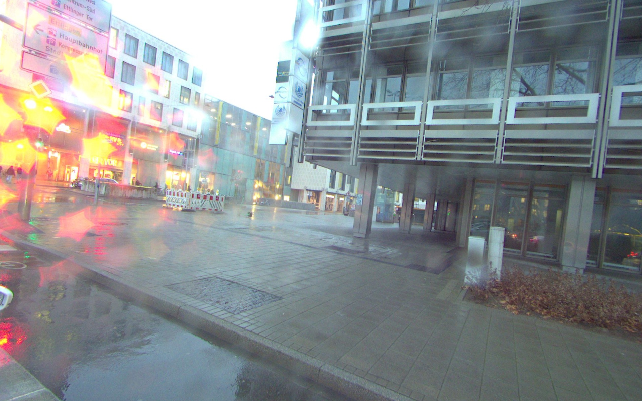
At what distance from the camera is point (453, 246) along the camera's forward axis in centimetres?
1466

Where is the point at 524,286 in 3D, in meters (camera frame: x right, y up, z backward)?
(4.18, -1.54, -6.84)

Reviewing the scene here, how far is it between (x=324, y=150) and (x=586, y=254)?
1009 cm

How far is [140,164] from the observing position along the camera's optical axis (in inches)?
1944

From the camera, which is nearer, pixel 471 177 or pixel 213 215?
pixel 471 177

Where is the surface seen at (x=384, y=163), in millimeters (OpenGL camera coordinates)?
(2550, 1799, -13569)

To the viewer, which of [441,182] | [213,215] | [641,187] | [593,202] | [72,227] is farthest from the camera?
[213,215]

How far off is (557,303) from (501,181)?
9.41 metres

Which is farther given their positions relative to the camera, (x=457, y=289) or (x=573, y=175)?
(x=573, y=175)

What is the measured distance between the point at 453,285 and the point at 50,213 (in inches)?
521

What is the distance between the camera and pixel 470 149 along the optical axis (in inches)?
467

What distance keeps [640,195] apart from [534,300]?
34.8 feet

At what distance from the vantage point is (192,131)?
2065 inches

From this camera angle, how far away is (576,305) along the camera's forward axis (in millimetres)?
5430

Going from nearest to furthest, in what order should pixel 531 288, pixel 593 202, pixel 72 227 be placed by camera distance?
1. pixel 531 288
2. pixel 72 227
3. pixel 593 202

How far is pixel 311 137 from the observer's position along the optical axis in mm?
14106

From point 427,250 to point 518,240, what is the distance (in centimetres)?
468

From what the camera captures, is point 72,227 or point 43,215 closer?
point 72,227

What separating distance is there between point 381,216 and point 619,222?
2326cm

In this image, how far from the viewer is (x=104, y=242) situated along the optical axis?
7.43 meters

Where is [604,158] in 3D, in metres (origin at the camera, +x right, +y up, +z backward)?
(7.87, 1.36, -9.22)

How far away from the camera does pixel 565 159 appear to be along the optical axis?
1054cm

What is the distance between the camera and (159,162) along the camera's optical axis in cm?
5168
